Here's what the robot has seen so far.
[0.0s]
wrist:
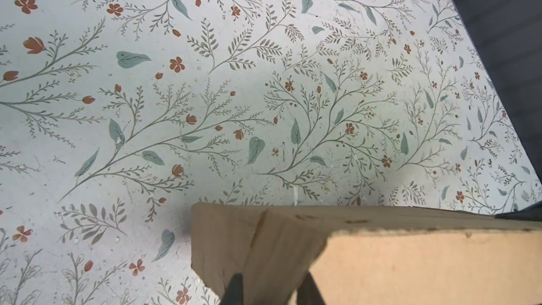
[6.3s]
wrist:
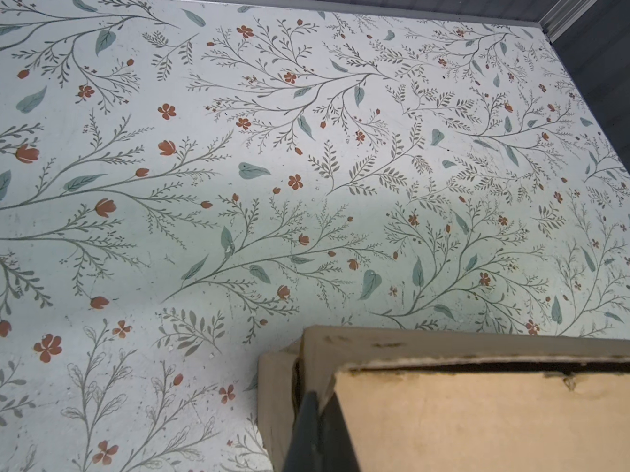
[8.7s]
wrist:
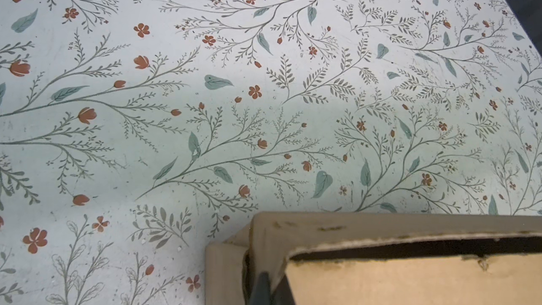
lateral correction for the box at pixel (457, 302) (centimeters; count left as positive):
-8.9
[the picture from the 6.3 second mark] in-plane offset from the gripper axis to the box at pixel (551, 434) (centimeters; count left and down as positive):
-10.3, 4.9
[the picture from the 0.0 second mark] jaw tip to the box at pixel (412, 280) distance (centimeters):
8.5
